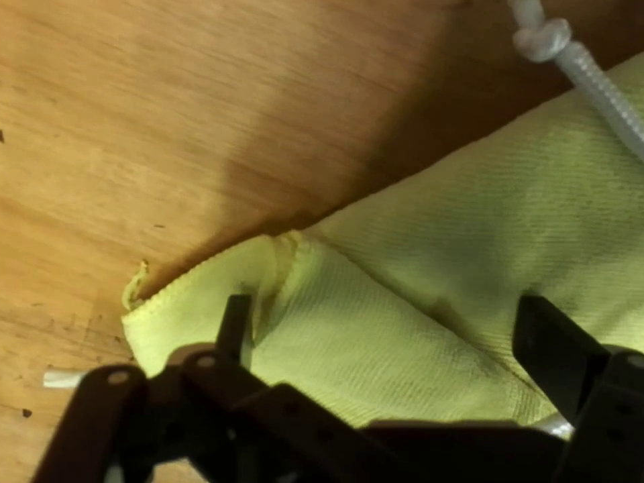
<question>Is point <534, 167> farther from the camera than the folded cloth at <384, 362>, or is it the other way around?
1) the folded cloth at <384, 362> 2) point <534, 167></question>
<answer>1</answer>
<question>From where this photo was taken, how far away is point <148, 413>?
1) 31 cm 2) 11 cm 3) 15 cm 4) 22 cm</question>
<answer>2</answer>
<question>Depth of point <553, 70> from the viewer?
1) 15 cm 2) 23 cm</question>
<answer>1</answer>
